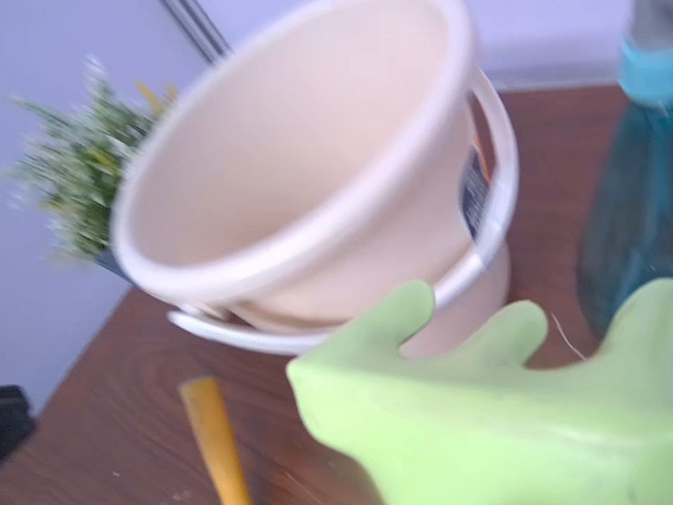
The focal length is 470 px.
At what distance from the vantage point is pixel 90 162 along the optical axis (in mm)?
409

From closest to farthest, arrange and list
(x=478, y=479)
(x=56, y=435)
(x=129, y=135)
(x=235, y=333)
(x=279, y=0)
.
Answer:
(x=478, y=479) → (x=235, y=333) → (x=129, y=135) → (x=56, y=435) → (x=279, y=0)

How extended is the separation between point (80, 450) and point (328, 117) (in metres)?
0.39

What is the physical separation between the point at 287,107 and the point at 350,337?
0.948ft

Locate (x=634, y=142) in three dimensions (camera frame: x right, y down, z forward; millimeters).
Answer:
(127, -44, 187)

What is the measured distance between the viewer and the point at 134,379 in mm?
522

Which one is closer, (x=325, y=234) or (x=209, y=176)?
(x=325, y=234)

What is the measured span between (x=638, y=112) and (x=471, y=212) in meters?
0.09

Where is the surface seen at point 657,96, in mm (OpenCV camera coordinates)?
(123, -56, 168)

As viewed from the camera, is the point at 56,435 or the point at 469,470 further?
the point at 56,435

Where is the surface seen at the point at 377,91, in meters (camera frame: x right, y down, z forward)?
(0.031, -0.100, 0.332)

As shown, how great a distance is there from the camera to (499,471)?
6.1 cm

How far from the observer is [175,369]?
1.632 ft

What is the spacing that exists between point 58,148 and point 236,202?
5.54 inches

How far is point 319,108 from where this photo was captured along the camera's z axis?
14.28 inches

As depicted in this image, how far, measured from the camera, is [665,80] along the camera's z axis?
0.532 feet

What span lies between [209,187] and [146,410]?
241 millimetres

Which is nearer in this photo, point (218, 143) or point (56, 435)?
point (218, 143)

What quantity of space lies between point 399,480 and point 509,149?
0.22 m

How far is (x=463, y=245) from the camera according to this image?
24.6 centimetres

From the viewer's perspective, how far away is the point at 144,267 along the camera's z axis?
0.801 feet

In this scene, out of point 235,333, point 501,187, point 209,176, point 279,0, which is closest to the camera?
point 235,333

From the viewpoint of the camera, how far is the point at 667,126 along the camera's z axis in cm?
17.8
